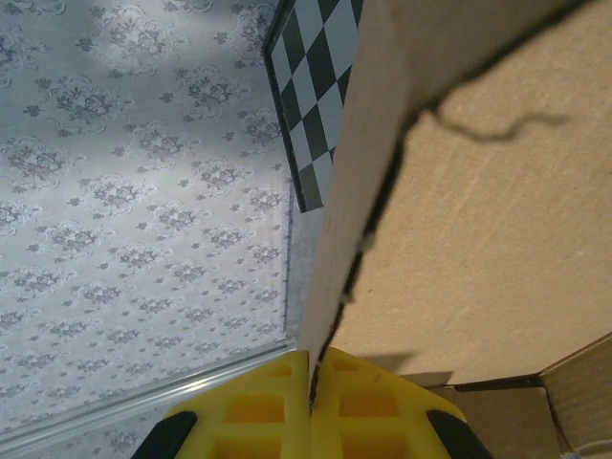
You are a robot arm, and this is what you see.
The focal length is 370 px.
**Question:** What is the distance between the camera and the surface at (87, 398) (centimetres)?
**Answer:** 71.5cm

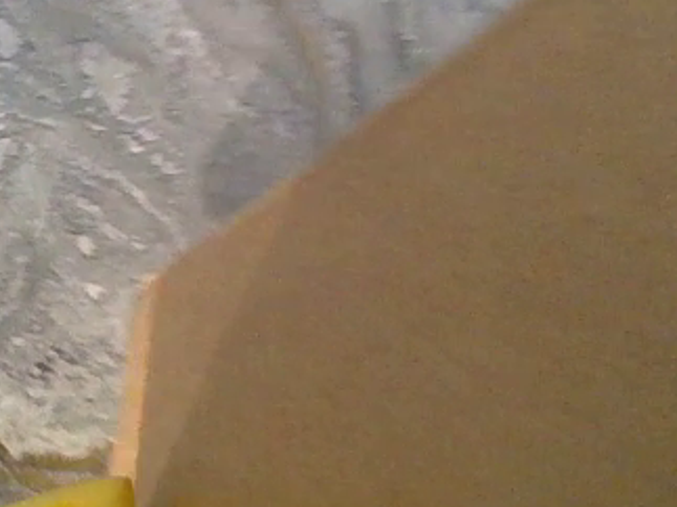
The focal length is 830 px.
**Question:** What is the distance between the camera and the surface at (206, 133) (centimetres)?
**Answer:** 13.1cm

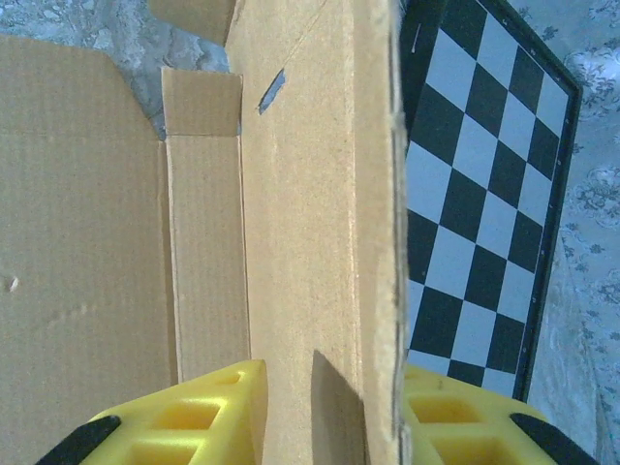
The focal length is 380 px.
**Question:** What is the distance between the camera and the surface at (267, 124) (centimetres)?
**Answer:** 13.3cm

